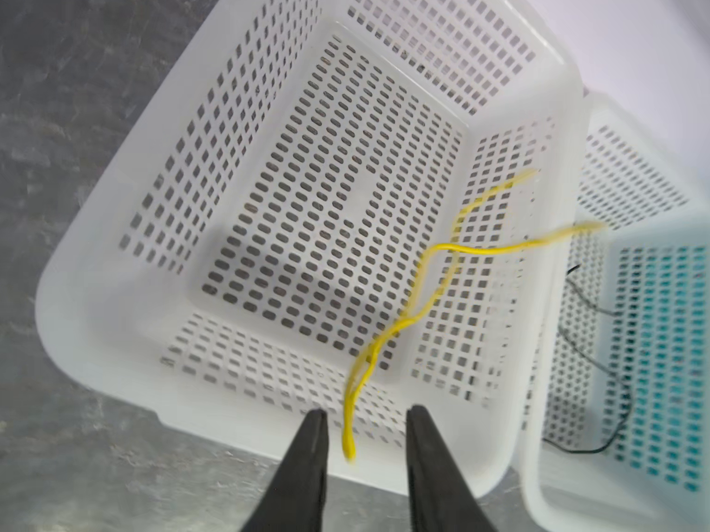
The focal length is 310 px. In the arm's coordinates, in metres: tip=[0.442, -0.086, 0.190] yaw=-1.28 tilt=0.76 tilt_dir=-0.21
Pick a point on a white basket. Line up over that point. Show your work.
White basket: pixel (351, 101)
Where the gripper would land: (280, 368)
Gap right in the image ~ 0.064 m
Gap up in the image ~ 0.219 m
Image right, in the arm's axes = (cos(yaw), sin(yaw)) = (cos(-1.28), sin(-1.28)) = (0.287, -0.958)
Image up, in the arm's axes = (-sin(yaw), cos(yaw)) = (0.958, 0.287)
Move = gap right * image right + gap up * image up = 0.064 * (0.287, -0.958) + 0.219 * (0.958, 0.287) = (0.228, 0.002) m
Goal = tip + move = (0.442, -0.086) + (0.228, 0.002) = (0.670, -0.084) m
Distance to move = sqrt(0.228**2 + 0.002**2) = 0.228 m
Lined up before the move (within 0.02 m)? 0.228 >= 0.02, so no
